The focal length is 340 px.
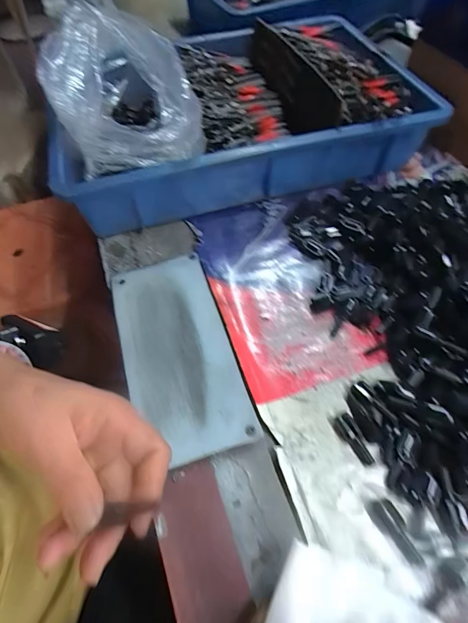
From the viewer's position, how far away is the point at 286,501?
0.251 meters

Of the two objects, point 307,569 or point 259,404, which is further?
point 259,404

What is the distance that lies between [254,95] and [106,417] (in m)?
0.436

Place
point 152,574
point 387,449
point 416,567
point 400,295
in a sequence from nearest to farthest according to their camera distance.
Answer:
1. point 416,567
2. point 387,449
3. point 400,295
4. point 152,574

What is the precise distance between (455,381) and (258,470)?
0.163 m

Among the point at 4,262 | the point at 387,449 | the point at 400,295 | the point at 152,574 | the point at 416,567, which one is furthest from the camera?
the point at 4,262

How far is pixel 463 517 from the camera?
236 millimetres

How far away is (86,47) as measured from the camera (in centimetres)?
37.8

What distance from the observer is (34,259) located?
2.097 ft

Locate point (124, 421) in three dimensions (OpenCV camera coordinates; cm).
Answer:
(-6.8, 6.8, 21.3)

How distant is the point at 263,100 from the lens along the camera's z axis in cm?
44.7

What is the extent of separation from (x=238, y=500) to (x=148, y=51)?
0.470 metres

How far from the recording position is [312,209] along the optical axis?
407 millimetres

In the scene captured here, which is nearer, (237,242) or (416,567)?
(416,567)

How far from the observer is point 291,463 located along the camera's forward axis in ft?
0.864

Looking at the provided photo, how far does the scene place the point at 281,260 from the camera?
37.6 centimetres

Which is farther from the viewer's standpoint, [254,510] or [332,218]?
[332,218]

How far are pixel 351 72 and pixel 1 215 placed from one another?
687mm

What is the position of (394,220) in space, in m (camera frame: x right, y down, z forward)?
(0.166, -0.094, 0.357)

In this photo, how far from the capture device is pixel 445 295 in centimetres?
30.2

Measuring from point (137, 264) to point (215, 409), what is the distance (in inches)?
7.30

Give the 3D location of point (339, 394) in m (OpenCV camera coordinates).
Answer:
(0.089, 0.071, 0.293)

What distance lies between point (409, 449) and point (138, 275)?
28.8 cm
